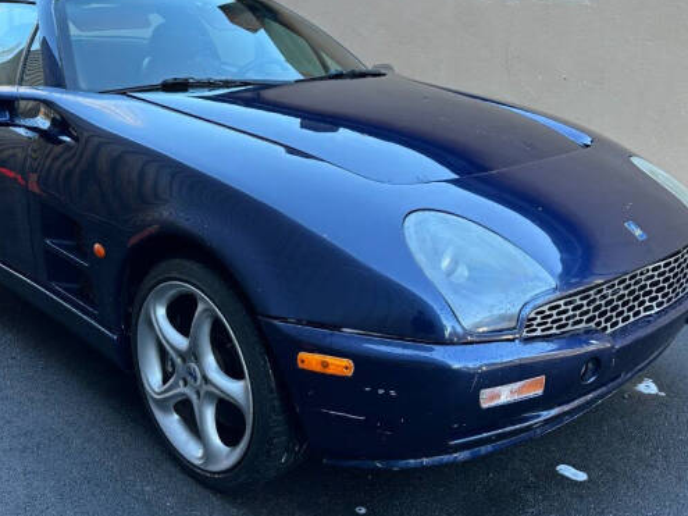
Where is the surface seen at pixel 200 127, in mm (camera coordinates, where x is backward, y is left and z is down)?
(-2296, 435, -397)

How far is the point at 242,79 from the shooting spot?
2.94 meters

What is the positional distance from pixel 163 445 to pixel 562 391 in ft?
4.26

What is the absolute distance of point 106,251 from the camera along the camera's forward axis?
2.39m

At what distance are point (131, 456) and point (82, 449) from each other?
0.57 feet

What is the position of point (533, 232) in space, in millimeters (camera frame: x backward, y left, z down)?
(-2045, -490, -66)

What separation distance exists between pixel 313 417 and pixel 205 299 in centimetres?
46

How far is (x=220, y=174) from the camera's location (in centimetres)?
208

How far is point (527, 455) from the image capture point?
8.46 ft

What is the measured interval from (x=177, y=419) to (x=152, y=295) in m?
0.42

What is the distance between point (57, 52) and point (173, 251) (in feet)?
3.51

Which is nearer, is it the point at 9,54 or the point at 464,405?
the point at 464,405

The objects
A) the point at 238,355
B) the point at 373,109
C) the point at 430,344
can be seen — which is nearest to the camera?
the point at 430,344

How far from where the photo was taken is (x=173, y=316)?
2.39m

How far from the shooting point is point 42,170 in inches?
102

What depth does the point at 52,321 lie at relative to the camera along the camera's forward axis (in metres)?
3.52

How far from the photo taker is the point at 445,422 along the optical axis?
183 cm

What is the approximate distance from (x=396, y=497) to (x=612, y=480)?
0.68m

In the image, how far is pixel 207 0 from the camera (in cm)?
328

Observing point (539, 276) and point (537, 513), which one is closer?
point (539, 276)

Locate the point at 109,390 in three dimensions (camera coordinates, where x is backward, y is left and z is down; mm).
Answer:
(-2920, 905, 509)

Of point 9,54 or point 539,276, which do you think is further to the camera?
point 9,54

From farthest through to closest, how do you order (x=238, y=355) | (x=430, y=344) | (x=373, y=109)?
(x=373, y=109), (x=238, y=355), (x=430, y=344)
